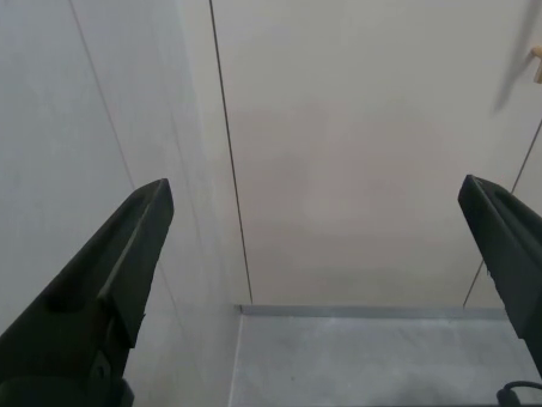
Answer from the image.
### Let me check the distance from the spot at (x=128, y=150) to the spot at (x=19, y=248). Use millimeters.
The distance is about 138mm.

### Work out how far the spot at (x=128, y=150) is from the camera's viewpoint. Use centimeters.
Looks like 32.3cm.

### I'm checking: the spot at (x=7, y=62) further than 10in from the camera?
no

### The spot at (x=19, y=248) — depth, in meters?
It's roughly 0.202m from the lens.

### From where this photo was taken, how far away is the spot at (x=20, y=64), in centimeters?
I'd estimate 20.5cm.

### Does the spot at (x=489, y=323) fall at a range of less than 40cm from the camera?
no

